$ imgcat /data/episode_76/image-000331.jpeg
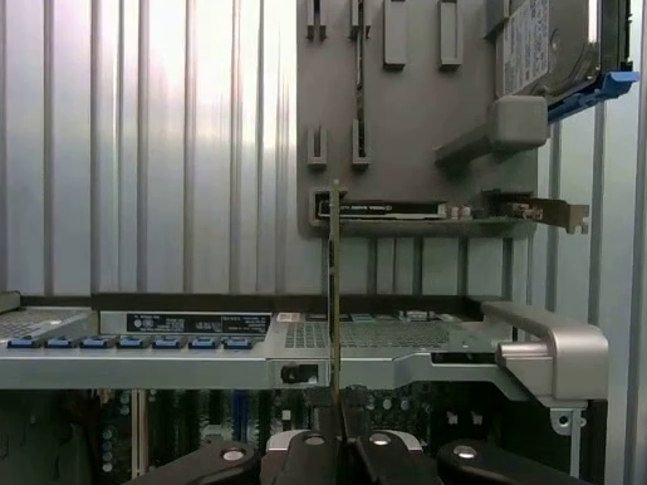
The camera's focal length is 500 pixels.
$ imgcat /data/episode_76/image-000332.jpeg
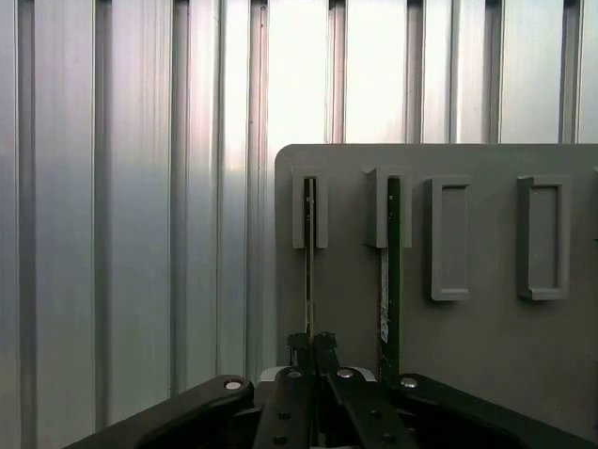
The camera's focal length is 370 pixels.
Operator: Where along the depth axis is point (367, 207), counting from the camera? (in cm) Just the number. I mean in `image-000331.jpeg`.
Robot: 34.8
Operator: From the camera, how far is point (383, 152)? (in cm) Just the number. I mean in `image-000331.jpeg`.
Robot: 41.6
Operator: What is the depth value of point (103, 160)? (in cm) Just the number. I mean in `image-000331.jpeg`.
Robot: 41.7
